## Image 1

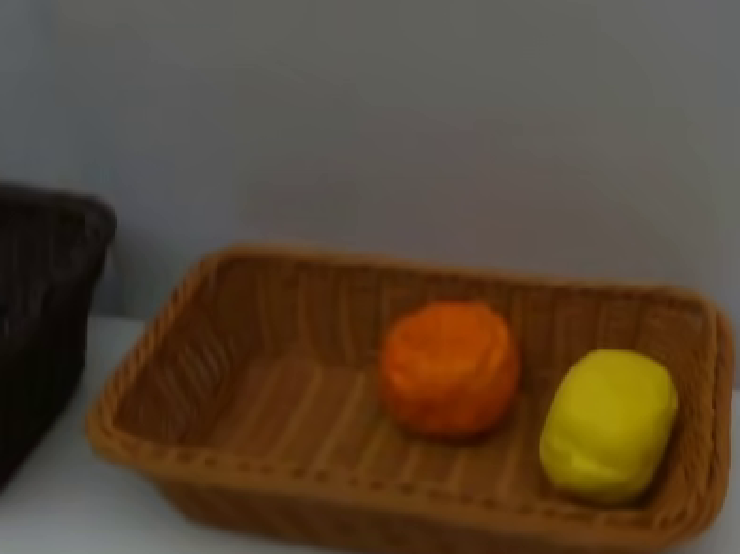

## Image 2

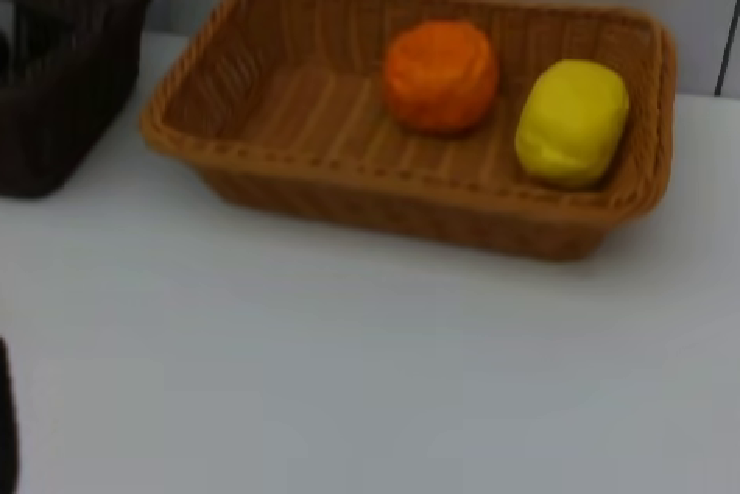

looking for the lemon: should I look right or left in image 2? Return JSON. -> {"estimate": "right"}
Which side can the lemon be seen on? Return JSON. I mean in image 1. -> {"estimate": "right"}
